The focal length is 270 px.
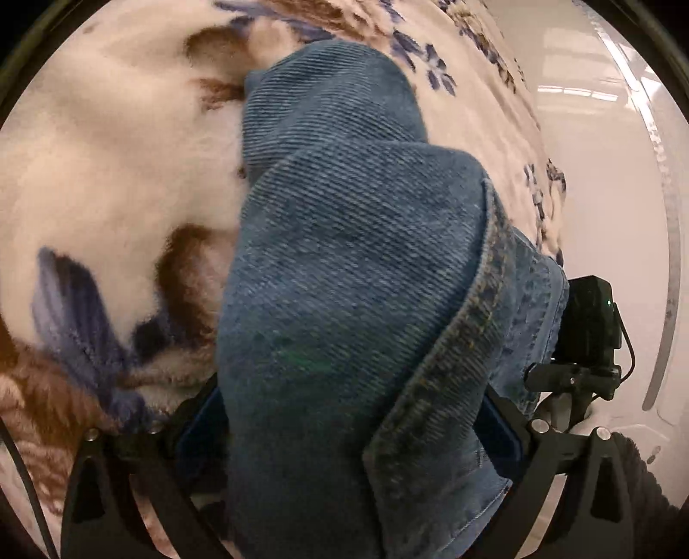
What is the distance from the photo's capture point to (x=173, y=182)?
7.4 centimetres

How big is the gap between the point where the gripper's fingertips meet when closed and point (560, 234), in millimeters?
426

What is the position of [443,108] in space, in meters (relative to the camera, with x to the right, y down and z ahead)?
(0.075, -0.142, 0.157)

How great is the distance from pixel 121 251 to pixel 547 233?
42.6 centimetres

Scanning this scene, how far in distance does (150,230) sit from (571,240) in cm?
59.4

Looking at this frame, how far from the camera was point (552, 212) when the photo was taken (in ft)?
0.996

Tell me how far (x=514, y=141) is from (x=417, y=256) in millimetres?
309

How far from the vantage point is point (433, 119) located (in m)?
0.151

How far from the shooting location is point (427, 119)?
0.148 metres

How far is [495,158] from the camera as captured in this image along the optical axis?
0.669 ft

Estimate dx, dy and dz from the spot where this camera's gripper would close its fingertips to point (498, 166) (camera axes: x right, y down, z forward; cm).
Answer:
(15.1, -16.0, 7.7)

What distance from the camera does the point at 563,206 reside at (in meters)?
0.348

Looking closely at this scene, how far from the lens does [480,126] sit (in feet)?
0.621

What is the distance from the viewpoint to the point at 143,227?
0.230 ft

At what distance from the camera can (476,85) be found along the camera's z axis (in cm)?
18.7

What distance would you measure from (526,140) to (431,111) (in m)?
0.237

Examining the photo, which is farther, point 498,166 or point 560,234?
point 560,234

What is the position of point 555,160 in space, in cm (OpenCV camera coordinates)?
(40.8, -25.8, 34.3)

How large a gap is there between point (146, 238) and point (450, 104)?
22.3 centimetres

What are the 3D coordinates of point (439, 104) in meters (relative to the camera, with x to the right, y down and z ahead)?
(0.071, -0.144, 0.154)

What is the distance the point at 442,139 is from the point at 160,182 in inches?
6.93
